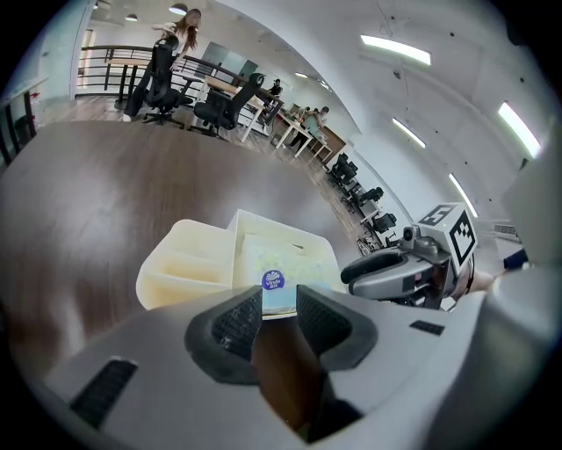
Q1. What's the camera depth reading for the point at [277, 197]? No need to be exact.
A1. 0.4 m

Q2. quick check: the point at [237, 177] or the point at [383, 192] closer to cam?
A2. the point at [237, 177]

Q3. Under 1 m from the camera, the point at [252, 164]?
A3. yes

Q4. Taking the point at [291, 120] as the closer one, how much farther is the point at [368, 214]? No need to be exact.
A4. 1.3 m

